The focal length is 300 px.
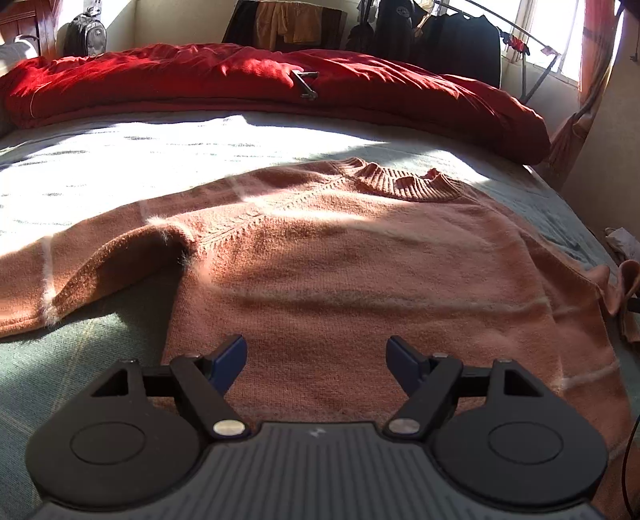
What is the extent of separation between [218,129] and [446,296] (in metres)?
0.466

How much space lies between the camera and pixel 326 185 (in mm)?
339

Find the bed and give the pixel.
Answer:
[100,168]

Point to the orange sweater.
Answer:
(340, 260)

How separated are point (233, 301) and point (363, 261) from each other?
0.112 meters

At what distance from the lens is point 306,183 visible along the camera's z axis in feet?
1.109

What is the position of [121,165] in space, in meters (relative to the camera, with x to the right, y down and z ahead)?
(-0.283, -0.152, 0.346)

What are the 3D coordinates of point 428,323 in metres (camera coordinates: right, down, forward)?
(0.084, 0.040, 0.213)

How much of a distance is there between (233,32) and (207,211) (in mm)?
1649

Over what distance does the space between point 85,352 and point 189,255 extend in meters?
0.107

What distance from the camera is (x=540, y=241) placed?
14.11 inches

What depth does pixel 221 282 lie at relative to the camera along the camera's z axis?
8.46 inches

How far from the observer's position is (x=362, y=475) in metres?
0.046

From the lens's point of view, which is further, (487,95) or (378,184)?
(487,95)

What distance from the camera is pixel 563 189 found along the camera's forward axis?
1.400 metres

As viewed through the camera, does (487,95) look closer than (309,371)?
No

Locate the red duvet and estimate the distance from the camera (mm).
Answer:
[240,84], 554 mm

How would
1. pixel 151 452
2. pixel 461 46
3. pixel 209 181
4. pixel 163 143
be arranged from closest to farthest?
pixel 151 452 < pixel 209 181 < pixel 163 143 < pixel 461 46

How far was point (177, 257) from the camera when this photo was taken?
0.205 m

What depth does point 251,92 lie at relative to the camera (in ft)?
1.850
